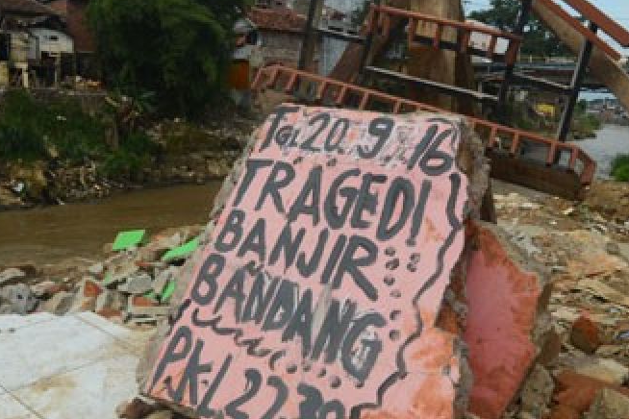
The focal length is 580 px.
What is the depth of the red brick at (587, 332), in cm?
344.9
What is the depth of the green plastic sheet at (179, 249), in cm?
571.9
